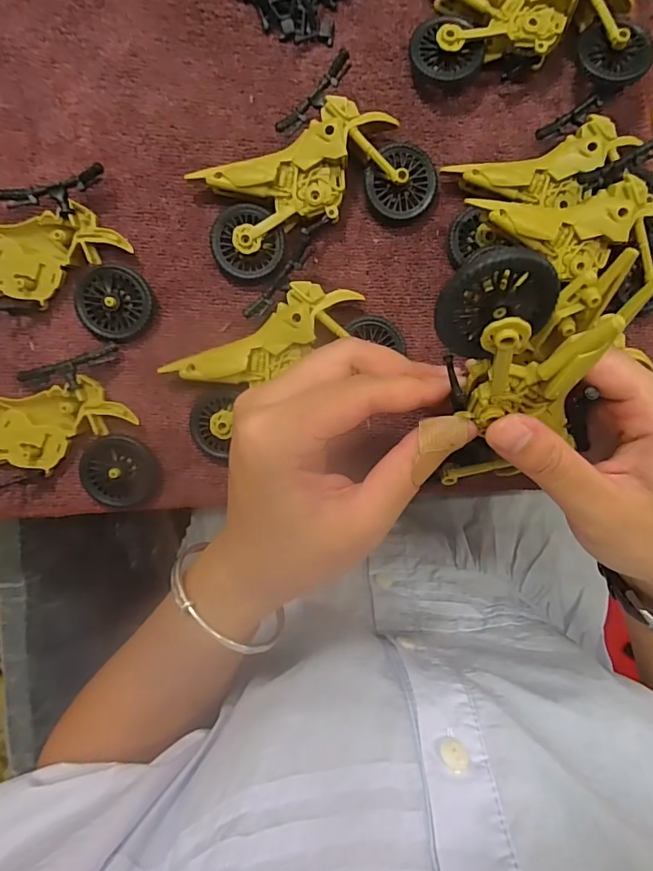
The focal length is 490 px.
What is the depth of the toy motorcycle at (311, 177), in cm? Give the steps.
Opposite edges: (210, 248), (432, 161)
Actual span ≈ 12.1 cm
Span in pixels = √((432 − 210)² + (248 − 161)²) = 238 px
Depth = focal length × actual span ÷ span in pixels = 490 × 12.1 ÷ 238 = 24.9 cm
